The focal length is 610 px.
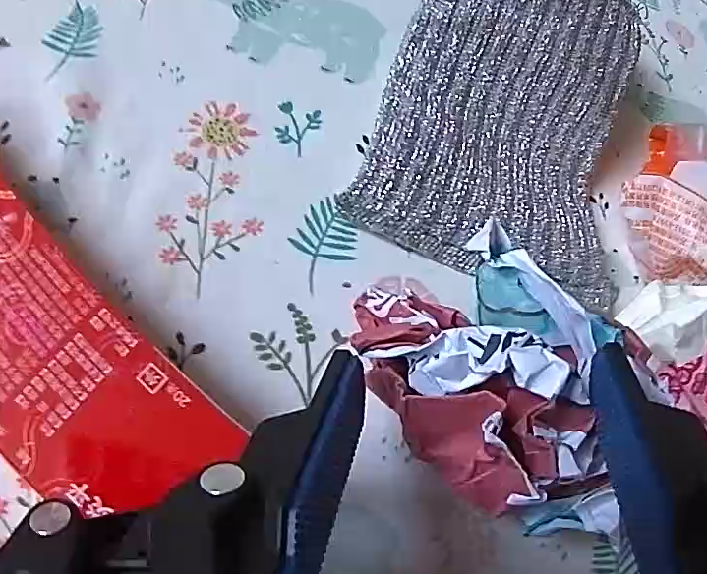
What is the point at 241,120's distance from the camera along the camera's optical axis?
175 mm

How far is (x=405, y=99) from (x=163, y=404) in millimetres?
122

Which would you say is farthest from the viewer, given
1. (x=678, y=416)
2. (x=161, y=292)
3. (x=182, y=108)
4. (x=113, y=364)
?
(x=182, y=108)

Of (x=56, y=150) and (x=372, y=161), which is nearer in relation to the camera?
(x=56, y=150)

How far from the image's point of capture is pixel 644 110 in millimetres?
241

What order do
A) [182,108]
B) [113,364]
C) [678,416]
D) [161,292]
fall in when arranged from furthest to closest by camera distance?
[182,108] → [161,292] → [113,364] → [678,416]

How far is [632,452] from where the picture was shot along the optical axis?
0.088m

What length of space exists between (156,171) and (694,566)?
6.03 inches

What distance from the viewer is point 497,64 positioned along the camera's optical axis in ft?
0.621

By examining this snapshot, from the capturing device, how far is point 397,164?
0.176 m

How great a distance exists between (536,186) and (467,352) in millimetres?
78

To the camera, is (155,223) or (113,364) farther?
(155,223)

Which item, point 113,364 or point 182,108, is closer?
point 113,364

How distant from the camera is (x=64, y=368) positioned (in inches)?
4.42

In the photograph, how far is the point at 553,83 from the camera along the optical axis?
0.190 meters

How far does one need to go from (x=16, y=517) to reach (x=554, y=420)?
13.2 centimetres

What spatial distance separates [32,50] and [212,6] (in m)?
0.063

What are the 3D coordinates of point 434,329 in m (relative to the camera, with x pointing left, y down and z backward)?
(-0.021, 0.011, -0.156)

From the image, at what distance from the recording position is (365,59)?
19.8cm

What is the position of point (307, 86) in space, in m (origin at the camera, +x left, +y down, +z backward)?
(0.016, -0.063, -0.186)

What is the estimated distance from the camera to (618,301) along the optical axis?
0.194 m

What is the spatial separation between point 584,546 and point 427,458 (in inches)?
2.33

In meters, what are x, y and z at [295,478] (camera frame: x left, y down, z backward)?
(0.009, 0.028, -0.087)
